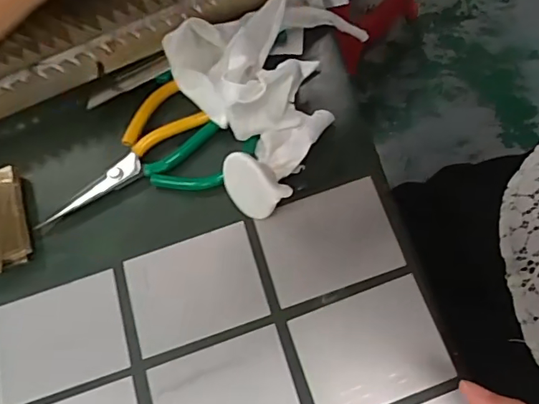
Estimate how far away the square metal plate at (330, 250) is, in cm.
38.7
